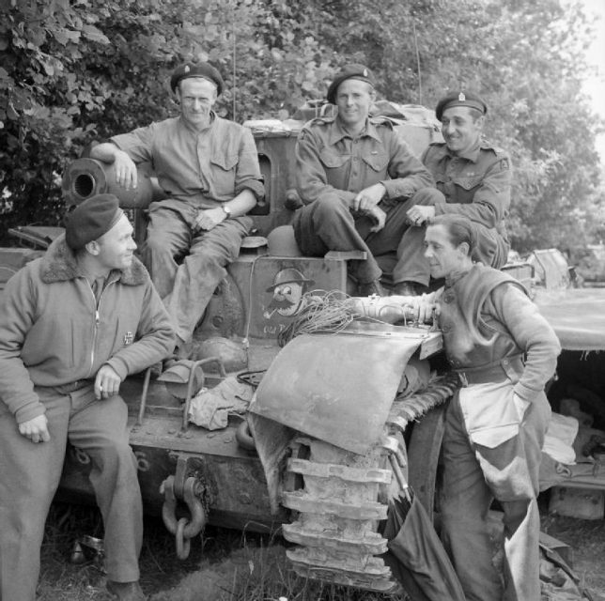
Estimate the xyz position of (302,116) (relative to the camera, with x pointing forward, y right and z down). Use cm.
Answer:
(654, 0, -143)

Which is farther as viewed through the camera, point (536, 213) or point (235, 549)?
point (536, 213)

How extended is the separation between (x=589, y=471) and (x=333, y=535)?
2.90 metres

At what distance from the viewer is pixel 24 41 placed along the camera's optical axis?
642 centimetres

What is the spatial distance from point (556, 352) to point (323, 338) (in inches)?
39.3

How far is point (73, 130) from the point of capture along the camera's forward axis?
803 cm

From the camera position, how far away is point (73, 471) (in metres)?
3.94

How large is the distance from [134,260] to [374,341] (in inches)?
51.7

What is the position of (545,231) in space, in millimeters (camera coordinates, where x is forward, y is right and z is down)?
(19734, 5706, -1622)

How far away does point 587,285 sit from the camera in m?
12.8

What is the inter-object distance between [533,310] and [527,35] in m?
17.2

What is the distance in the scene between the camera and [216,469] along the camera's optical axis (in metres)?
3.67

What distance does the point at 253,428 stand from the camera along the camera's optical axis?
3.33 m

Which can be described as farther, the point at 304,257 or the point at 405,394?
the point at 304,257

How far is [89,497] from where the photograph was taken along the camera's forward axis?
13.5 ft

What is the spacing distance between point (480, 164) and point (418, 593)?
8.68 feet

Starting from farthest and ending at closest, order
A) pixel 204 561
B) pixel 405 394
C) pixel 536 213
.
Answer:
pixel 536 213
pixel 204 561
pixel 405 394

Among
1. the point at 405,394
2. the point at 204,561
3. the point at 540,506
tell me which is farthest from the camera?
the point at 540,506

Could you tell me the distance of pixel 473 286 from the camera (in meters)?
3.81

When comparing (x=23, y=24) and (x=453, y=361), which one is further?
(x=23, y=24)

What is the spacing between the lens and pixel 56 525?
479 cm

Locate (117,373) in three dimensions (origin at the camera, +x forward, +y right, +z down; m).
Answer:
(3.77, -0.83, 0.33)

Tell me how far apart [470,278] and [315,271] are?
99 cm
